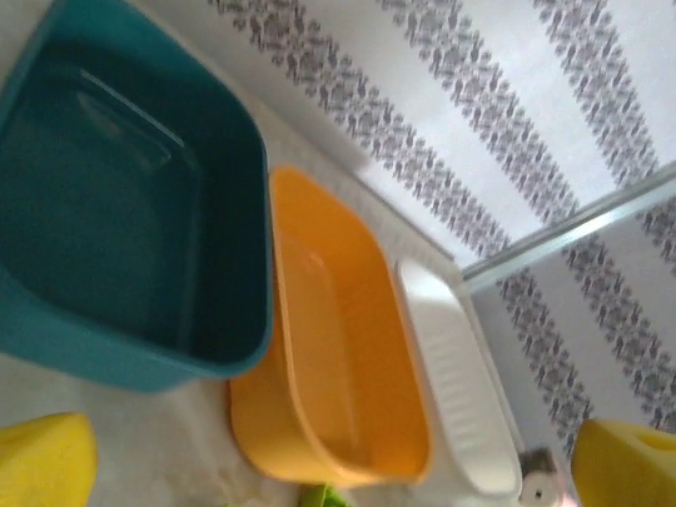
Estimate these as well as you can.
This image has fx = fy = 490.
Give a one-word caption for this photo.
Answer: Containers
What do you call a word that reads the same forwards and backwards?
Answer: A word that reads the same both ways is called a palindrome.
Give me the fingertip distance to the teal tray near column 63, row 333.
Answer: about 14.9 cm
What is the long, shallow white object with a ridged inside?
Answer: A white plastic tray
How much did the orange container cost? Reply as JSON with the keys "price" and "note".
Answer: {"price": null, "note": "The photo doesn't show what it cost, so I can't tell."}
